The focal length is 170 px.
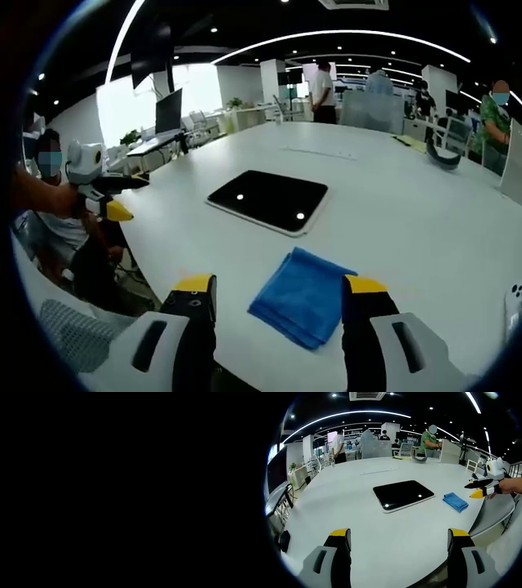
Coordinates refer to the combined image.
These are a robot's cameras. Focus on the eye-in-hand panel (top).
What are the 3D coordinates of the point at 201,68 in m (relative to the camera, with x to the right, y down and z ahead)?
(-2.183, -4.099, 3.810)

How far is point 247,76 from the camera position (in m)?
5.056

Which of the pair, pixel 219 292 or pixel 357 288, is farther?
pixel 219 292

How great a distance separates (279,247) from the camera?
245 millimetres

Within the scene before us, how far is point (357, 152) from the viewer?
1.741 ft

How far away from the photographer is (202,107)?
430.6cm

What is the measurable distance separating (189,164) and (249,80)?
6277 mm

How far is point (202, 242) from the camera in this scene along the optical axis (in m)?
0.265

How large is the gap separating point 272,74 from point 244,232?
6459mm

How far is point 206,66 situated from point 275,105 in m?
3.025

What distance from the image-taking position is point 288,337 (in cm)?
13.5

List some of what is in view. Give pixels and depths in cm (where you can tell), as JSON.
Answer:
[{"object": "seated person", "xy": [68, 232]}, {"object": "blue cloth", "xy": [303, 295], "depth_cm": 16.4}, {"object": "mirror", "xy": [269, 200]}]

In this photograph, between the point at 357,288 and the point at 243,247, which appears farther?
the point at 243,247

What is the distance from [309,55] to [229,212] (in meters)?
6.820

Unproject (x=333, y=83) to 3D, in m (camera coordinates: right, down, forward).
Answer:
(0.877, -1.654, 1.908)

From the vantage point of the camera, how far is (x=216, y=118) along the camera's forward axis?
4.184 m

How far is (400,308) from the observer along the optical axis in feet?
0.424
